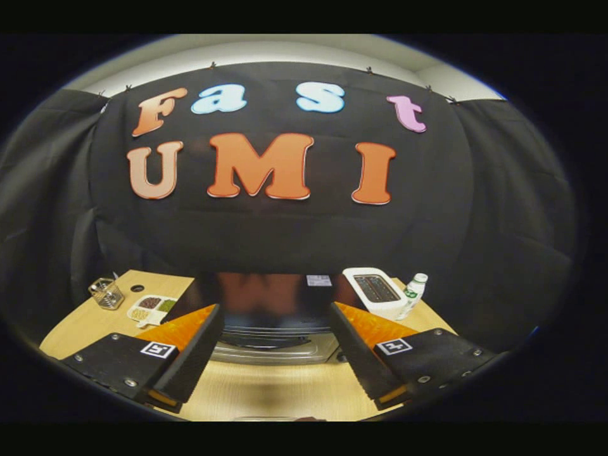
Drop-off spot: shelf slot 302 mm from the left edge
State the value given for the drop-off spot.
302 mm
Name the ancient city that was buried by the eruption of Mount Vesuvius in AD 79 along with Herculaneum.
Pompeii
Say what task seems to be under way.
Unclear; the gripper is open and holding nothing.
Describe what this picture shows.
A fisheye view shows two orange-and-black gripper fingers over a light wooden table, with a black curtain behind it bearing colourful letters that spell "Fast UMI".
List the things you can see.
Colourful letters, a black curtain, a wooden table, a white container with a dark inside, a white bottle, a small wire holder, a sectioned tray of small items and two gripper fingers.
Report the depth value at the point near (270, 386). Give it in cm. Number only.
29.8
